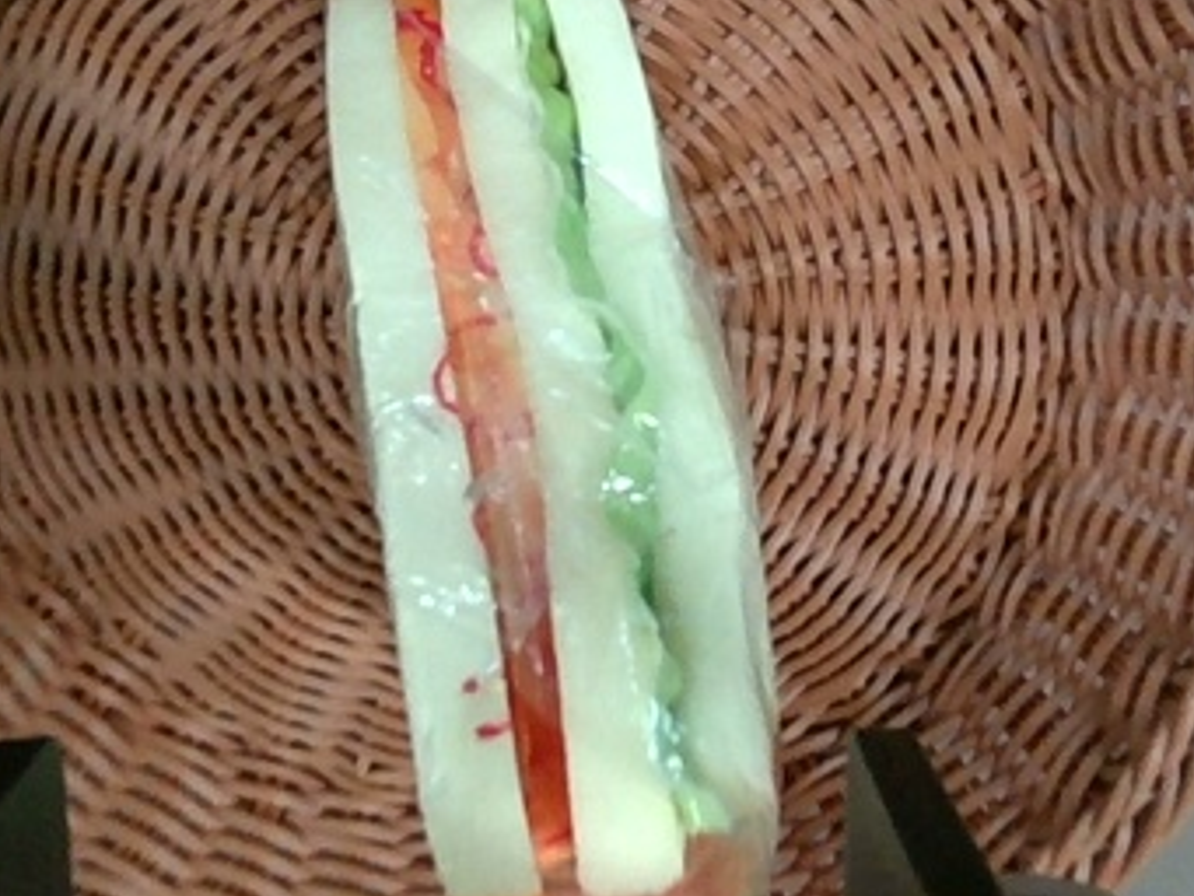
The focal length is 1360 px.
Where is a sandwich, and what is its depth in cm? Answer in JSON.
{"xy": [551, 421], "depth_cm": 17.6}
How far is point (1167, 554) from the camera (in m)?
0.240
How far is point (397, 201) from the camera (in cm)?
19.1
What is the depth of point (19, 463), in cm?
27.3
